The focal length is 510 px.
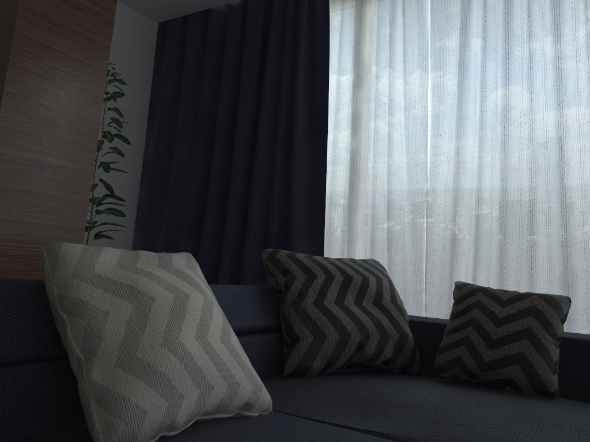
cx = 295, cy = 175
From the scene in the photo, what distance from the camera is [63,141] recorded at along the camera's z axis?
222 cm

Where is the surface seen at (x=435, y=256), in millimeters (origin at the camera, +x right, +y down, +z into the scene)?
(744, 429, 2699)

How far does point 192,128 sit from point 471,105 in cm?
197

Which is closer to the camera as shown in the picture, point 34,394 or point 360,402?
point 34,394

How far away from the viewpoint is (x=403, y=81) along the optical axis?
2.95 metres

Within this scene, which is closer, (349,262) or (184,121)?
(349,262)

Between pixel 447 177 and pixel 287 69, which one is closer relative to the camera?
pixel 447 177

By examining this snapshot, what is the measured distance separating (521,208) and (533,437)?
1555 millimetres

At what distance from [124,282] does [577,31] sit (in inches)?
98.8

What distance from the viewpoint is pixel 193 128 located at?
12.2 ft

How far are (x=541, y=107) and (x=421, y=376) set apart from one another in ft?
4.93

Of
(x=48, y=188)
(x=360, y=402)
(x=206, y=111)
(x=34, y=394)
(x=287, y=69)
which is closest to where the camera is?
(x=34, y=394)

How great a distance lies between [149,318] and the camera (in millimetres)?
1060

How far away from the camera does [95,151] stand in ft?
7.72

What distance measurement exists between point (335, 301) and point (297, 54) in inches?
75.8

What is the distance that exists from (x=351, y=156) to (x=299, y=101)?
1.70 ft

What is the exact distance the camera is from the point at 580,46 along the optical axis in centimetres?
254

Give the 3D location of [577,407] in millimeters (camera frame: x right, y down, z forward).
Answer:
(817, 672, 1471)

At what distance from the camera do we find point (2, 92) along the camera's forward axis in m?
2.00

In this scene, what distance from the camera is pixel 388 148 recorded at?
289 cm

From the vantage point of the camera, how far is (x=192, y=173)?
3626 millimetres

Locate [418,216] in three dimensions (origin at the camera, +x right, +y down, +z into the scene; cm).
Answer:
(67, 22, 278)

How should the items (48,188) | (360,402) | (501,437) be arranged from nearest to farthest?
1. (501,437)
2. (360,402)
3. (48,188)
